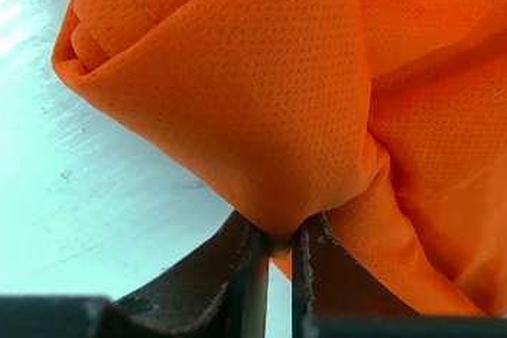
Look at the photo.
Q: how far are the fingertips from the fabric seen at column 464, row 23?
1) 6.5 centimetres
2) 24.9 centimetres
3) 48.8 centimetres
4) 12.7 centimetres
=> 1
